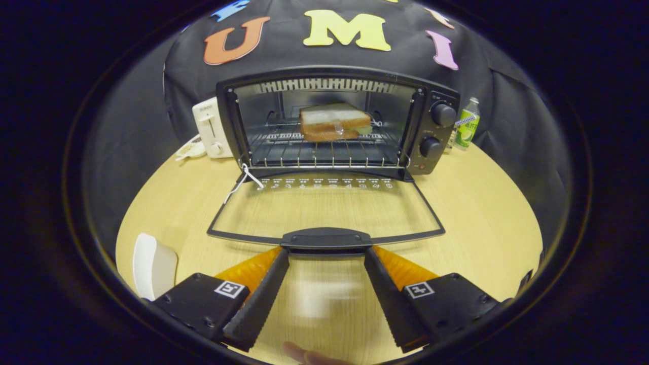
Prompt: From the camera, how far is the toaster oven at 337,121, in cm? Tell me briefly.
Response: The depth is 21.1 cm.

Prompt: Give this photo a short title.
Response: Bread in an open toaster oven

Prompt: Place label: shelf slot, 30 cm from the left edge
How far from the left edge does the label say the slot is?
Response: The label says the slot is 30 cm from the left edge.

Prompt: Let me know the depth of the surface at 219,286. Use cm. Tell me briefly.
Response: About 6.0 cm from the camera.

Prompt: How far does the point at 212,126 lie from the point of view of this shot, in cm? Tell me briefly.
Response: Estimated at 23.3 cm.

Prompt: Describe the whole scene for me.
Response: A black toaster oven stands open on a light wooden table, with a piece of bread on its rack and your two gripper jaws in the foreground. A white object is beside the oven on the left and a bottle with a green label is on the right. Behind it, colourful cut-out letters are fixed to a dark fabric backdrop.

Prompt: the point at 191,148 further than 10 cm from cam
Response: Yep

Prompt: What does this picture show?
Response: It shows your gripper in front of an open black toaster oven with a piece of bread inside, on a light wooden table.

